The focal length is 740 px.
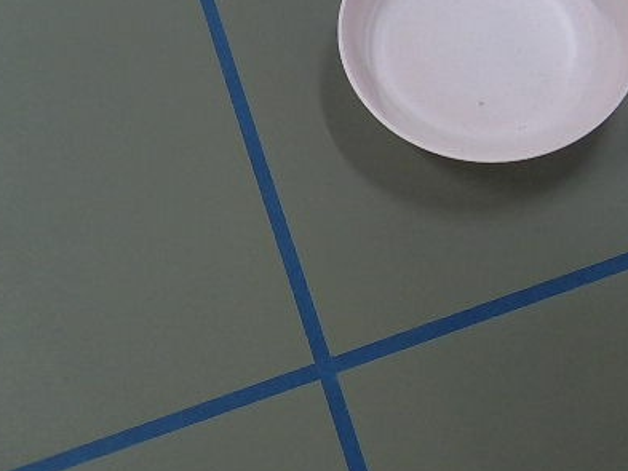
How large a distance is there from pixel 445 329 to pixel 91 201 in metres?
0.25

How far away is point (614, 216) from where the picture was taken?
0.46m

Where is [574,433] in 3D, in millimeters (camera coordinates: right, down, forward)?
(152, 116, 427)

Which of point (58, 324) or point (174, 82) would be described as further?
point (174, 82)

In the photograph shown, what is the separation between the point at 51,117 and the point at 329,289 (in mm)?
237

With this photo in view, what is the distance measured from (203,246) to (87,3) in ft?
0.71

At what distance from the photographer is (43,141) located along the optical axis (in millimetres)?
531

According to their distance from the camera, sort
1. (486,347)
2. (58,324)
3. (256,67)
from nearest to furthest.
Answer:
1. (486,347)
2. (58,324)
3. (256,67)

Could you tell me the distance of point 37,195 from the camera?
0.52m

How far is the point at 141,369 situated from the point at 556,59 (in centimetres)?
34.3

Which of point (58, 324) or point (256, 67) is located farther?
point (256, 67)

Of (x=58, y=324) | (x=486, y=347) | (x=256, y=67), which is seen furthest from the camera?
(x=256, y=67)

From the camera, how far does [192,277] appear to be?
486mm

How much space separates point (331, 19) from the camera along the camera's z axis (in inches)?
21.04

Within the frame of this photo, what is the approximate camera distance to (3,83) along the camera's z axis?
0.55 meters

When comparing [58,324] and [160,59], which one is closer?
[58,324]

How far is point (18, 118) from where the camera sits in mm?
539

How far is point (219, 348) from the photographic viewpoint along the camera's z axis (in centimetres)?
46.9

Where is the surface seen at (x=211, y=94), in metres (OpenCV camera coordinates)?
(-0.072, -0.099, 0.527)

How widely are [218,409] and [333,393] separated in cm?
7.0

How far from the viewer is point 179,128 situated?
0.52m

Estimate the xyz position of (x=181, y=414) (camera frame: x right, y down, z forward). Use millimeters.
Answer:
(-80, 109, 460)

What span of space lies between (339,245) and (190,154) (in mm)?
123
